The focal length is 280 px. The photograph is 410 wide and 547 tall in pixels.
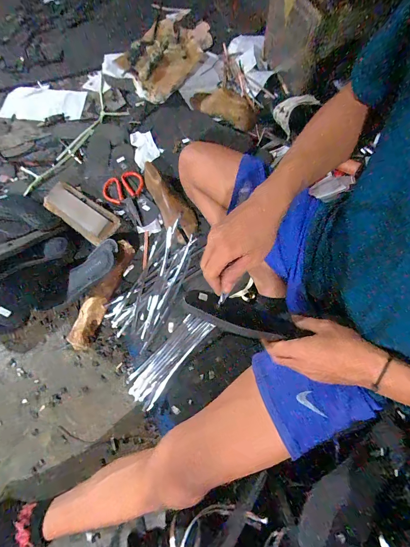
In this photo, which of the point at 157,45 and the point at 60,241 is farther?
the point at 157,45

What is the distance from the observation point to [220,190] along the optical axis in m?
0.572

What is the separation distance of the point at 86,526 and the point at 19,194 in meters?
0.809

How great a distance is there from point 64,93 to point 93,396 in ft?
3.173

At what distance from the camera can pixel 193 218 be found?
0.707m

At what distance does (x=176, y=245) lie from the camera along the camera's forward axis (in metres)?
0.695

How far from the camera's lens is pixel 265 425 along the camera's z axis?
44.8 cm

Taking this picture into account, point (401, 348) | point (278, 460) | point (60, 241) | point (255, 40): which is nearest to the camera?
point (401, 348)

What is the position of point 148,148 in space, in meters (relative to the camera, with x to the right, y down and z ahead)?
(-0.174, -0.384, 0.850)

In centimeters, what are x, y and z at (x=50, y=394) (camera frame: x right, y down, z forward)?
(-35.0, 27.4, 62.9)

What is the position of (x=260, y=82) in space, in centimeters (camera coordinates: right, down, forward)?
(17.4, -59.5, 86.3)

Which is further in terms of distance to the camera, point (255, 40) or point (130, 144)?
point (255, 40)

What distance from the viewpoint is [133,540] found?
0.543m

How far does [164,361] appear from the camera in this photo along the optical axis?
0.620m

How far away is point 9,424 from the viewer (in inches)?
23.75

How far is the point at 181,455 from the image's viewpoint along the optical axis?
0.441 meters

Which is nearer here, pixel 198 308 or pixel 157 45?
pixel 198 308

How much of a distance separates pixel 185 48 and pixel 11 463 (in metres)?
1.174

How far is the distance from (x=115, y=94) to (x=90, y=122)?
0.428 ft

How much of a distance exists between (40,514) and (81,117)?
104.4cm

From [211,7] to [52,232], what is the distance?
973 millimetres

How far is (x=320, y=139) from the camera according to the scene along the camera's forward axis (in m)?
0.339

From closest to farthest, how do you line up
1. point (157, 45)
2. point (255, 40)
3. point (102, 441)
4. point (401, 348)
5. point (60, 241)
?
point (401, 348), point (102, 441), point (60, 241), point (157, 45), point (255, 40)
